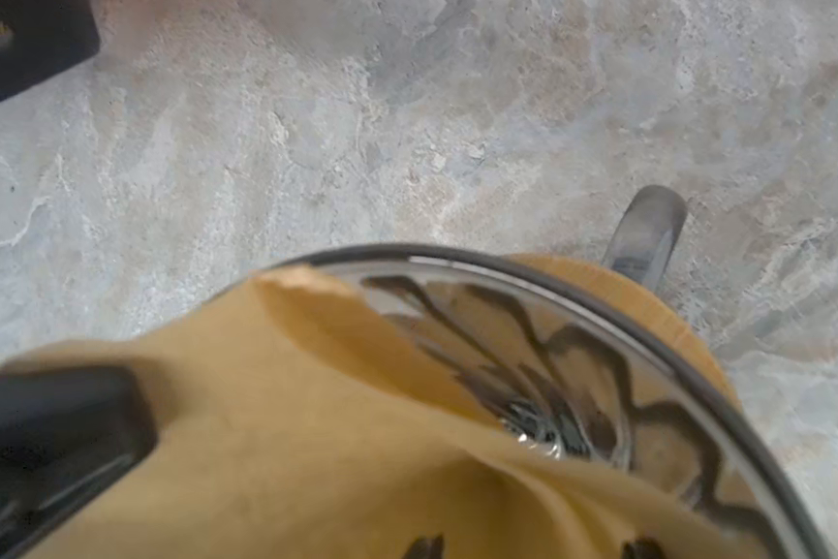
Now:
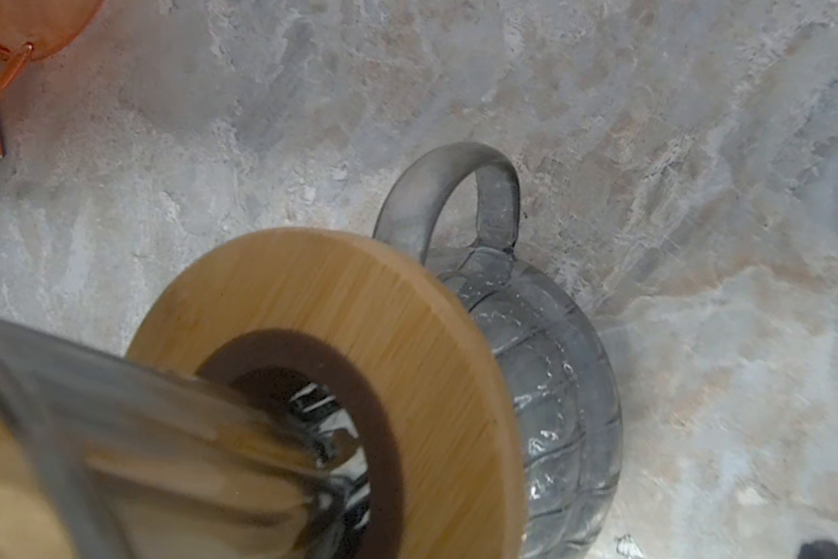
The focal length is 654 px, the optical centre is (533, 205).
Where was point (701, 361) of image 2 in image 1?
[799, 422]
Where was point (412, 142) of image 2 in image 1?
[559, 144]
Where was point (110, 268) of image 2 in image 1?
[194, 174]
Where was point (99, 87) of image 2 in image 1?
out of view
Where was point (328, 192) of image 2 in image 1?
[460, 166]
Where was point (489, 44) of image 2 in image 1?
[660, 74]
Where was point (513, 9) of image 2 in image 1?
[691, 49]
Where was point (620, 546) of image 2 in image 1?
out of view
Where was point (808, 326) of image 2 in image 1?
out of view
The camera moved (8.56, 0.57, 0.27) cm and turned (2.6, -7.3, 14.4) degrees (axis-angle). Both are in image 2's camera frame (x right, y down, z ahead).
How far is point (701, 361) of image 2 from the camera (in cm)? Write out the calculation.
Match in image 1: (799, 422)
Lens distortion: small, but non-square pixels can throw off triangulation
Depth by eye ~ 21.3 cm
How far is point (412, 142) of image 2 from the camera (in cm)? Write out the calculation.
Match in image 1: (559, 144)
Lens distortion: small
With the camera's turn undone = (559, 144) rotated by (-2.6, 7.3, -14.4) degrees = (630, 158)
Shift in x = 630 - 412 = 218 px
Pixels from centre = 630 - 533 = 97 px
Depth = (focal length * move right - pixels from centre * move ahead) / shift = (654 * 8.56 - 97 * 0.27) / 218 = (5598.24 - 26.19) / 218 = 5572.05 / 218 = 25.6 cm
